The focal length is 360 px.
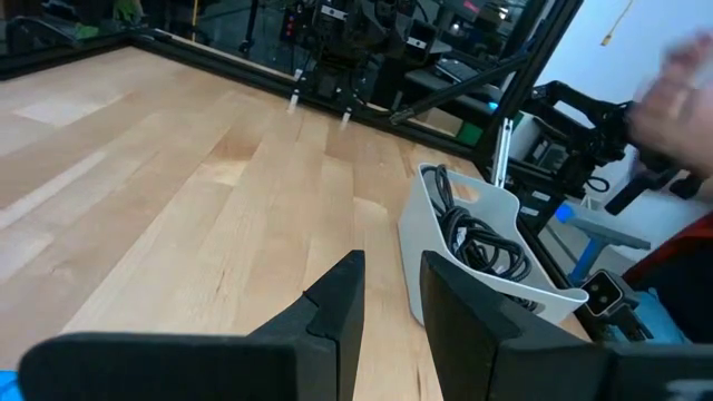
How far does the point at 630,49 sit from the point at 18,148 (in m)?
2.957

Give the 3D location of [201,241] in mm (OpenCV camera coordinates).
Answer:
(-143, 34, 324)

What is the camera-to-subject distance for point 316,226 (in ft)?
1.333

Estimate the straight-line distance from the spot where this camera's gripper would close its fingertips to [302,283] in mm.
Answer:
231

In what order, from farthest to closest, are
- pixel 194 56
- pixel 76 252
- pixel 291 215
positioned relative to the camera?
pixel 194 56 → pixel 291 215 → pixel 76 252

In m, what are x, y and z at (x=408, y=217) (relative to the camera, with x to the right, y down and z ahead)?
(0.057, 0.016, 0.424)

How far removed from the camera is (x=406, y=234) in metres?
0.419

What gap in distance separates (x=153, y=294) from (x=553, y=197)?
854 mm

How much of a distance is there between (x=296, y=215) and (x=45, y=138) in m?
0.266

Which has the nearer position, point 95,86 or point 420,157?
point 95,86

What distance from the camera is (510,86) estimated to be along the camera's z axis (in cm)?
75.7

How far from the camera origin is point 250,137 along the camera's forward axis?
533mm

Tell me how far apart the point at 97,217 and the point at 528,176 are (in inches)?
31.83

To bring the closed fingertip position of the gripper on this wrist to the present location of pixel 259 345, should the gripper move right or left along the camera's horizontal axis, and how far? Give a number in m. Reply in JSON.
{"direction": "left", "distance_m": 0.020}

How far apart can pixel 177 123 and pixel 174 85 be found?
0.153 m

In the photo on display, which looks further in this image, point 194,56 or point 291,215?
point 194,56

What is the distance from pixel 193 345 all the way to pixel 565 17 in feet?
2.735

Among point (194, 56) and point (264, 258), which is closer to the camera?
point (264, 258)

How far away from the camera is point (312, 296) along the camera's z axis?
75 mm

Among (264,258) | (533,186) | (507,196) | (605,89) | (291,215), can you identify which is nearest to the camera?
(264,258)

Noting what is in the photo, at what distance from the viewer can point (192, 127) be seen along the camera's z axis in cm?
49.4

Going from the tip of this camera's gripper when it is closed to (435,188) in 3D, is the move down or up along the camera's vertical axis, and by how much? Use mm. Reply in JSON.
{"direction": "up", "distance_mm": 38}

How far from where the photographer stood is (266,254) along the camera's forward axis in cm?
34.0

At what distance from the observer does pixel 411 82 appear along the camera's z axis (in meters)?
1.124

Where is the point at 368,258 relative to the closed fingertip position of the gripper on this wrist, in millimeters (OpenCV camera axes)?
(-1, 40, 281)

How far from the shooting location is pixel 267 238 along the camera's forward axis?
1.176 feet

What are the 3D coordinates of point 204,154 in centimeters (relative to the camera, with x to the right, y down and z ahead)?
(-19.3, -6.2, 44.7)
